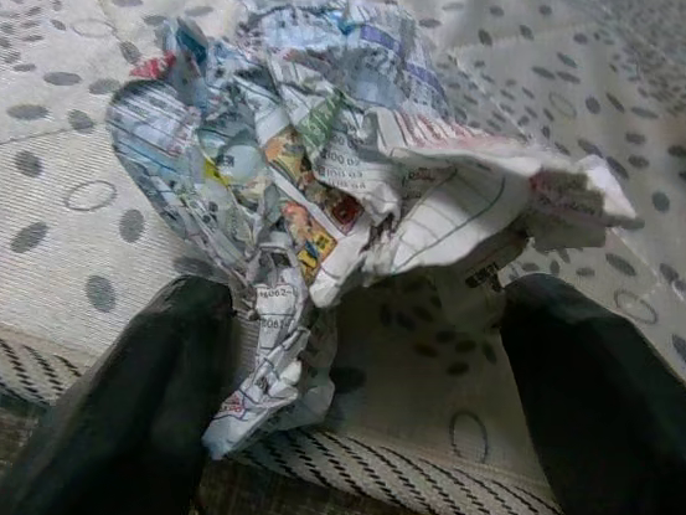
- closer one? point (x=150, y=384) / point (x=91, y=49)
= point (x=150, y=384)
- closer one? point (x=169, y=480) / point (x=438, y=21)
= point (x=169, y=480)
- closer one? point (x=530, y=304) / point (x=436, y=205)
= point (x=436, y=205)
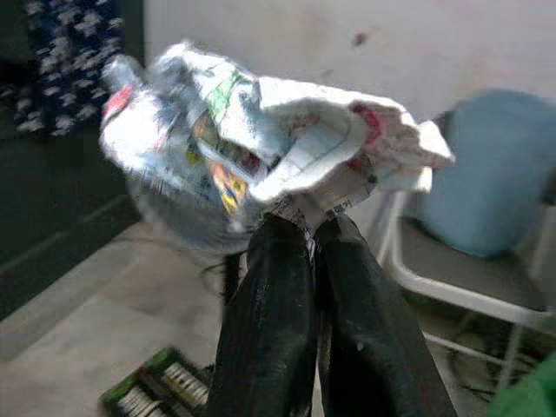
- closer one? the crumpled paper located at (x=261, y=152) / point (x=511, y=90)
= crumpled paper located at (x=261, y=152)
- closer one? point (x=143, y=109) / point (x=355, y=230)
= point (x=355, y=230)
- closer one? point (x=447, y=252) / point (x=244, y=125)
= point (x=244, y=125)
